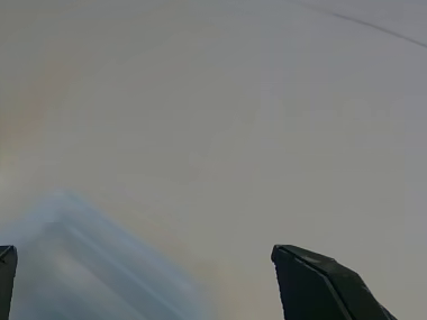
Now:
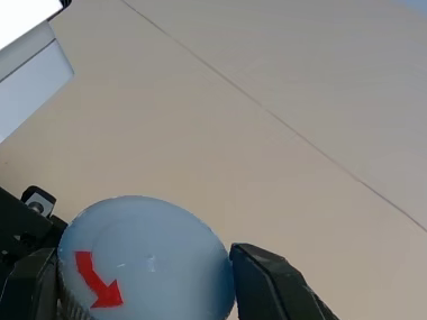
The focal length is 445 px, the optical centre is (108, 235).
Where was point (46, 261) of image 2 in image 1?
on the gripper
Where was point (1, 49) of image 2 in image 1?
out of view
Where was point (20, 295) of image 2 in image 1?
on the gripper
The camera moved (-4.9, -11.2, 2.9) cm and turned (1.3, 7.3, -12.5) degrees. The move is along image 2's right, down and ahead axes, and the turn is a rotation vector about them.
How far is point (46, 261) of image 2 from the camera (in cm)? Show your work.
Match in image 1: it moves with the camera, so can't triangulate
Depth ≈ 11.4 cm
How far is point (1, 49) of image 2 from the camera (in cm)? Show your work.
Match in image 1: out of view, so can't triangulate
Depth ≈ 9.5 cm
